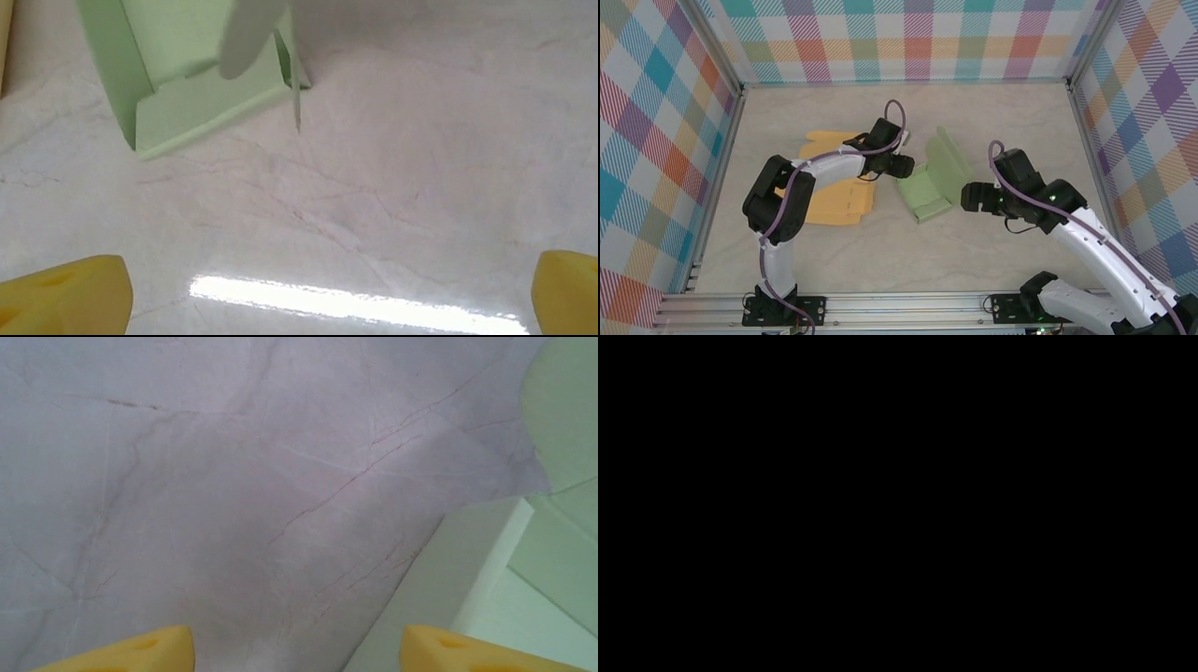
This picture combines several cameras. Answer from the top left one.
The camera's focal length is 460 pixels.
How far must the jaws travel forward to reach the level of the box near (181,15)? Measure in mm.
229 millimeters or so.

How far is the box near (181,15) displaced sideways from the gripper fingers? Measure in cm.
About 9.5 centimeters left.

